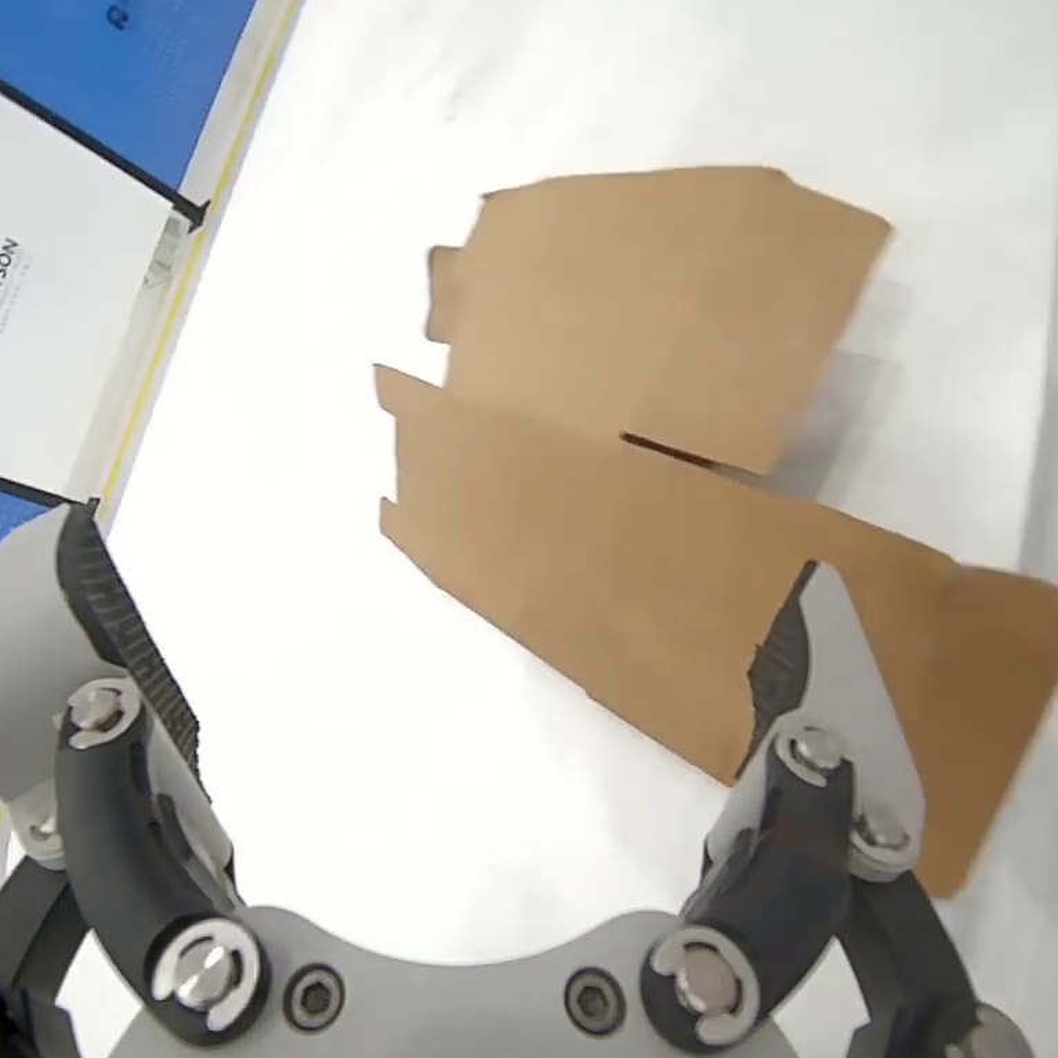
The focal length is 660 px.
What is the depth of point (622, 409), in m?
0.175
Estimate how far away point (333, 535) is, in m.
0.333
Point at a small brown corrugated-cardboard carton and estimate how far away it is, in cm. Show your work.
Location: (637, 326)
Edge pixels: (619, 714), (881, 220)
Apparent span = sqrt((881 - 619)^2 + (714 - 220)^2) = 559 px
Actual span: about 14.2 cm
Distance = focal length * actual span / apparent span = 660 * 14.2 / 559 = 16.8 cm
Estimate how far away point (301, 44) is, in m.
0.590
